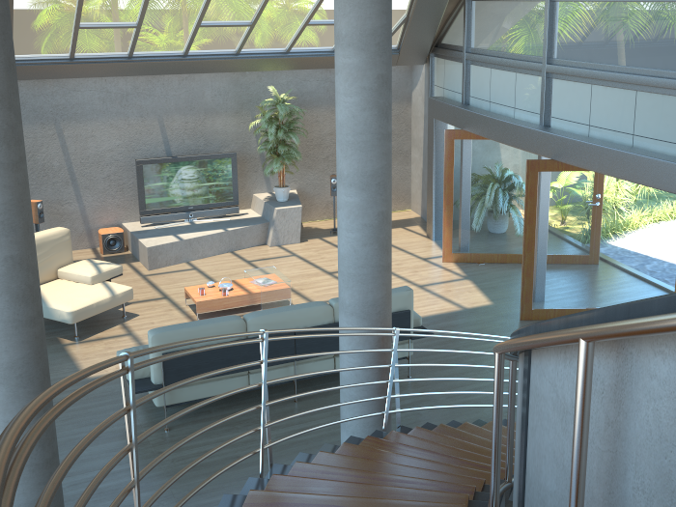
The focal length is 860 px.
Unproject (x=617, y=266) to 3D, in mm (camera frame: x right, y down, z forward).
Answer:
(3355, 152, 10113)

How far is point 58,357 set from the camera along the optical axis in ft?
31.3

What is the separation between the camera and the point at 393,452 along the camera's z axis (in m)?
5.16

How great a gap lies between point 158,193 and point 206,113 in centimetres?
152

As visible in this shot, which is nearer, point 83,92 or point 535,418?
point 535,418

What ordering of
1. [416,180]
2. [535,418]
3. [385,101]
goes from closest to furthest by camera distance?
[535,418] → [385,101] → [416,180]

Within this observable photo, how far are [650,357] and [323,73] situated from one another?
12906 mm

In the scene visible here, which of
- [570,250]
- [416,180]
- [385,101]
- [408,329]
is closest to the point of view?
[385,101]

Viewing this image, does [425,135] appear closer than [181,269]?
No

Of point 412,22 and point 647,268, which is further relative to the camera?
point 412,22

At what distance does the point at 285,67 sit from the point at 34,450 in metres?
8.88

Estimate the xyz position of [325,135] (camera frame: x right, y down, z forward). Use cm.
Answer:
(-21, -203, 1473)

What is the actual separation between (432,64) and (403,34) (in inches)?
49.2

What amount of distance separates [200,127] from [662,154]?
784 centimetres

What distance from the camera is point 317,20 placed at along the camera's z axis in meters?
12.0

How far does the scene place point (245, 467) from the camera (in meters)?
7.25

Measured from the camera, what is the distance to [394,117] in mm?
15157

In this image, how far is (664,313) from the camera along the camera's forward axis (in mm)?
1829

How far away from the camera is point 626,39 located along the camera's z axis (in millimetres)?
8699

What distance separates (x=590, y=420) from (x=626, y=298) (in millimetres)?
8366

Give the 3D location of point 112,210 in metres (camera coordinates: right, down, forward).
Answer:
(-3.52, -0.69, 13.63)

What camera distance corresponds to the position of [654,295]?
33.5 ft

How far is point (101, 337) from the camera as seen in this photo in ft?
33.1
